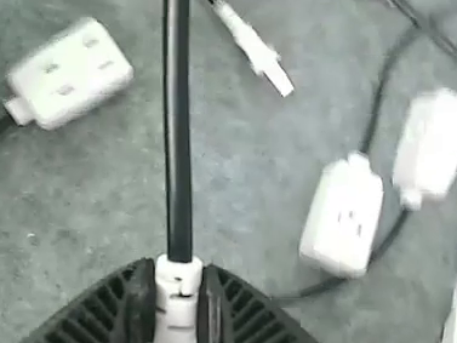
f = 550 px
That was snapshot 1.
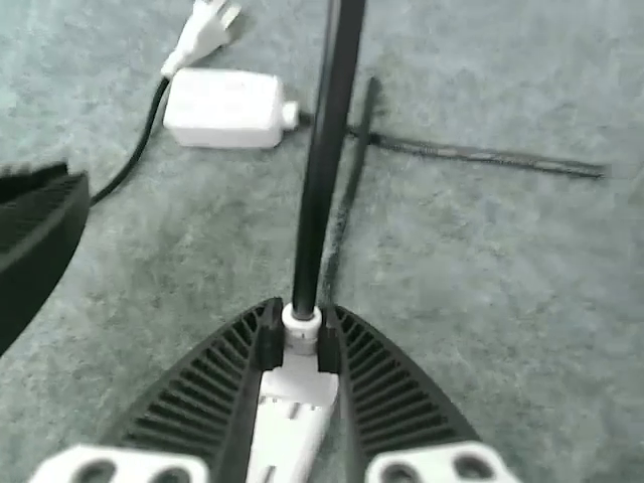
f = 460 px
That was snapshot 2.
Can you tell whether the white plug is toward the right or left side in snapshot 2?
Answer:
left
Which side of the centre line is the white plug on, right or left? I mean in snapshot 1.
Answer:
left
